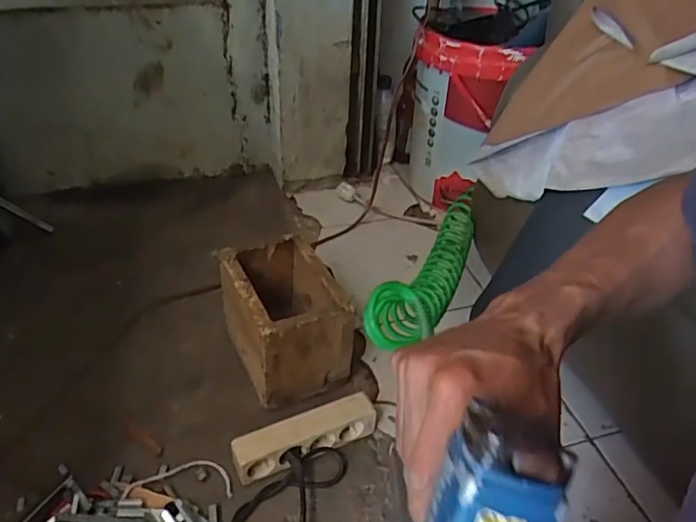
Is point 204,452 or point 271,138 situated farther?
point 271,138

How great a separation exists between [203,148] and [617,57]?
846mm

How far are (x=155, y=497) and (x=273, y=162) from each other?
0.795 m

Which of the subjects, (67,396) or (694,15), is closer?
(694,15)

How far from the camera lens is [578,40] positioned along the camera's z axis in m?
0.748

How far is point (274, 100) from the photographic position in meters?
1.146

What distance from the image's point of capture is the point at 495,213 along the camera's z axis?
0.868m

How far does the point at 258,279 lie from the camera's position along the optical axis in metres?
0.879

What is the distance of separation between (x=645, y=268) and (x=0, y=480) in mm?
797

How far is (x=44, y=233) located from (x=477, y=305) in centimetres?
83.1

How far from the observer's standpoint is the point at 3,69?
1.012 metres

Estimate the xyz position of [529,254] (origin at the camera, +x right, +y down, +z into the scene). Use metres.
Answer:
(0.236, -0.008, 0.718)

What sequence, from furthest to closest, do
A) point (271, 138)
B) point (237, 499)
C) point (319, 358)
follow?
point (271, 138) → point (319, 358) → point (237, 499)

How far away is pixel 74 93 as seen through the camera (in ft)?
3.523

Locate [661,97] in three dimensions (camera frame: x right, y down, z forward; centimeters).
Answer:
(36.6, -19.1, 64.4)

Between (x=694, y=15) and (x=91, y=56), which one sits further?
(x=91, y=56)

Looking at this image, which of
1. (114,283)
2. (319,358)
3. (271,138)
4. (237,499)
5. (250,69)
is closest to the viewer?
(237,499)

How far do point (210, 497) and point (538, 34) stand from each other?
3.561 ft

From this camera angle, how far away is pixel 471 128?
1.091 m

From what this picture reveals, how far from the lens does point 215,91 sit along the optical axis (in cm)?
115.3

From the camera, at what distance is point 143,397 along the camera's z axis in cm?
83.8

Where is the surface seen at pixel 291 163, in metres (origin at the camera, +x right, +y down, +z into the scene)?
(-0.125, -0.214, 1.213)

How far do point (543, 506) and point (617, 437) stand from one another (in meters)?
0.678
